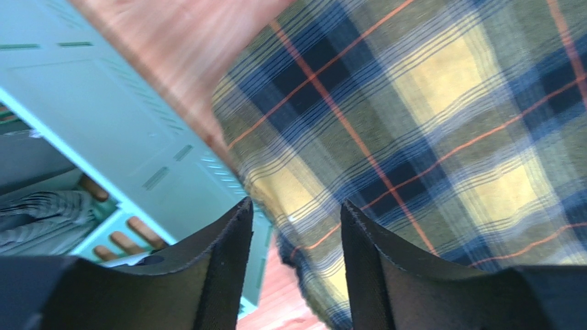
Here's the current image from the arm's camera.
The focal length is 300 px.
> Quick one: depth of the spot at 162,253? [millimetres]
79 millimetres
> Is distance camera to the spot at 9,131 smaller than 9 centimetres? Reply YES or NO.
NO
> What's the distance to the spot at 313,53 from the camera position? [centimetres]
18.6 centimetres
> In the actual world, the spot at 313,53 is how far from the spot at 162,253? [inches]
5.9 inches
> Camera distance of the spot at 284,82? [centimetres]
19.4 centimetres
